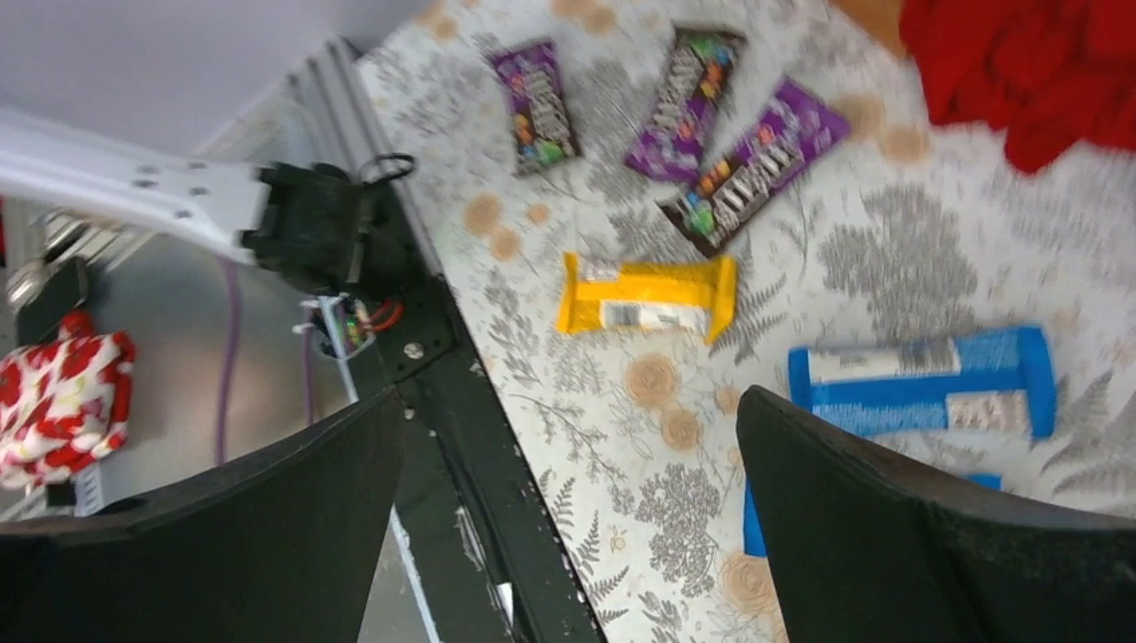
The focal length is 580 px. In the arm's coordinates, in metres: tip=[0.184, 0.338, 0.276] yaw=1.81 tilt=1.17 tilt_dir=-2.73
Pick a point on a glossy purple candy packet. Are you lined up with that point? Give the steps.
Glossy purple candy packet: at (799, 130)
Where the gripper would land, going straight down: (728, 452)
Gap right in the image ≈ 0.069 m
Gap up in the image ≈ 0.219 m
Image right, in the arm's axes = (cos(yaw), sin(yaw)) = (cos(1.81), sin(1.81)) = (-0.237, 0.972)
Image up, in the arm's axes = (-sin(yaw), cos(yaw)) = (-0.972, -0.237)
Move = gap right × image right + gap up × image up = 0.069 × (-0.237, 0.972) + 0.219 × (-0.972, -0.237) = (-0.229, 0.015) m
Goal = tip + move = (0.184, 0.338) + (-0.229, 0.015) = (-0.045, 0.353) m
Length of the move = √((-0.229)² + 0.015²) = 0.229 m
Lined up (within 0.02 m)? 0.229 ≥ 0.02, so no
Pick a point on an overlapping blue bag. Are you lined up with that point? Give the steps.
Overlapping blue bag: at (967, 382)
Where the gripper would land, going straight down: (728, 452)
Gap right in the image ≈ 0.140 m
Gap up in the image ≈ 0.034 m
Image right, in the arm's axes = (cos(yaw), sin(yaw)) = (cos(1.81), sin(1.81)) = (-0.237, 0.972)
Image up, in the arm's axes = (-sin(yaw), cos(yaw)) = (-0.972, -0.237)
Move = gap right × image right + gap up × image up = 0.140 × (-0.237, 0.972) + 0.034 × (-0.972, -0.237) = (-0.066, 0.128) m
Goal = tip + move = (0.184, 0.338) + (-0.066, 0.128) = (0.118, 0.466) m
Length of the move = √((-0.066)² + 0.128²) = 0.144 m
Lined up (within 0.02 m)? 0.144 ≥ 0.02, so no
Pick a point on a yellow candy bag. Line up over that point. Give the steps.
Yellow candy bag: at (620, 295)
Where the gripper would land, going straight down: (728, 452)
Gap right in the image ≈ -0.063 m
Gap up in the image ≈ 0.111 m
Image right, in the arm's axes = (cos(yaw), sin(yaw)) = (cos(1.81), sin(1.81)) = (-0.237, 0.972)
Image up, in the arm's axes = (-sin(yaw), cos(yaw)) = (-0.972, -0.237)
Move = gap right × image right + gap up × image up = -0.063 × (-0.237, 0.972) + 0.111 × (-0.972, -0.237) = (-0.093, -0.088) m
Goal = tip + move = (0.184, 0.338) + (-0.093, -0.088) = (0.091, 0.250) m
Length of the move = √((-0.093)² + (-0.088)²) = 0.128 m
Lined up already (within 0.02 m)? 0.128 ≥ 0.02, so no
